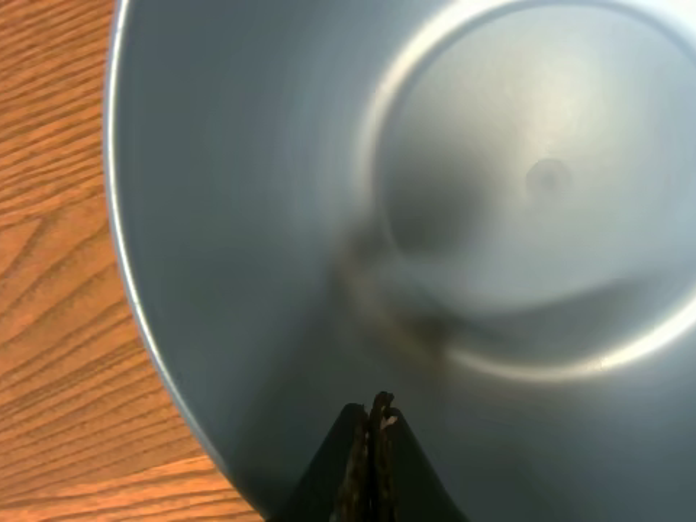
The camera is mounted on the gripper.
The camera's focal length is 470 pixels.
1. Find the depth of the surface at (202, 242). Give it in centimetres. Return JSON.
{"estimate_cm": 9.6}
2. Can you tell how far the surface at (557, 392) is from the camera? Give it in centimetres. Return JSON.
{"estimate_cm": 12.1}
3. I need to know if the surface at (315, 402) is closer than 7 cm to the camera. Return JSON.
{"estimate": false}
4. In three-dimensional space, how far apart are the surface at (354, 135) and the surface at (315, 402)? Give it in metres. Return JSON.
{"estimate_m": 0.071}
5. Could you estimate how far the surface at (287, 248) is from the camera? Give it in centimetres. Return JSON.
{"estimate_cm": 11.7}
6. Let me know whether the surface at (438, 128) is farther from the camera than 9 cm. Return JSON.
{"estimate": true}
